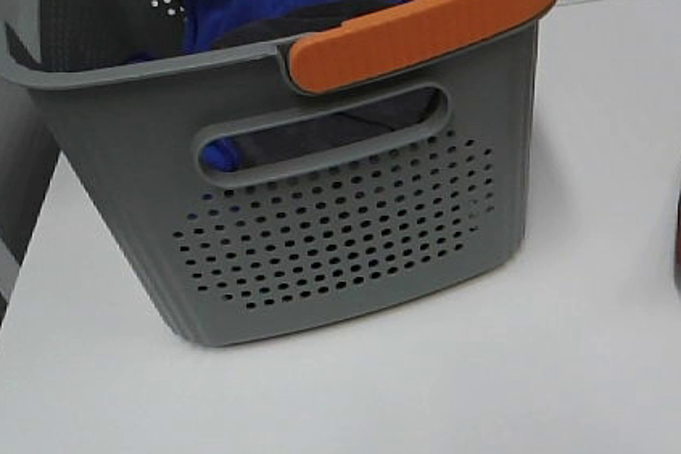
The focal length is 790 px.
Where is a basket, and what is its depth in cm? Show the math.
Pixel: (288, 245)
Opposite edges: (68, 156), (527, 156)
Apparent span = 527 - 68 = 459 px
Actual span: about 23.0 cm
Distance from the camera = focal length * actual span / apparent span = 790 * 23.0 / 459 = 39.6 cm
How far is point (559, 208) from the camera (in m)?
0.532
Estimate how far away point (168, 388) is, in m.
0.462
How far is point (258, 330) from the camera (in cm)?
46.5
